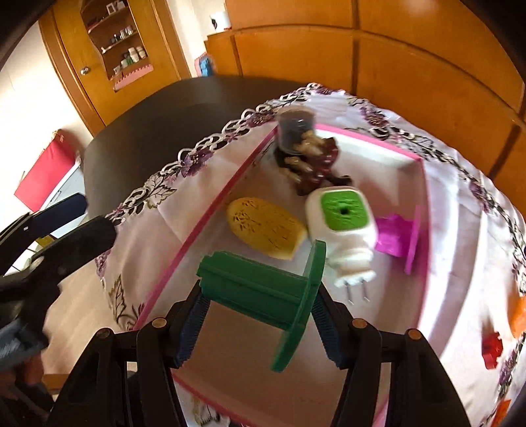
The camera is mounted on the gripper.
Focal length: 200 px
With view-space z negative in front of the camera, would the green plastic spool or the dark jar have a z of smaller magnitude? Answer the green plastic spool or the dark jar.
the green plastic spool

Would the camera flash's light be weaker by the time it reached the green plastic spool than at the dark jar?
no

